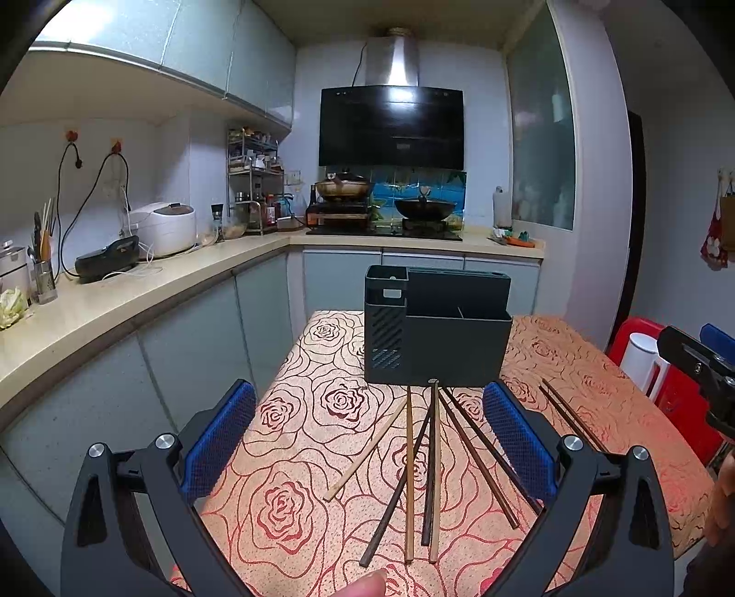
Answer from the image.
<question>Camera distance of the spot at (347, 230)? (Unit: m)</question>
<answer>1.380</answer>
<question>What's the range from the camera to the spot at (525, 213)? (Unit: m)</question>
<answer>1.349</answer>
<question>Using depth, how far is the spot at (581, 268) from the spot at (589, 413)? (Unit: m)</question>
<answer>0.798</answer>
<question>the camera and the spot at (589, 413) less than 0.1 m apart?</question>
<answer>No.</answer>
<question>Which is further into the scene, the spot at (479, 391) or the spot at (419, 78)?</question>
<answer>spot at (419, 78)</answer>
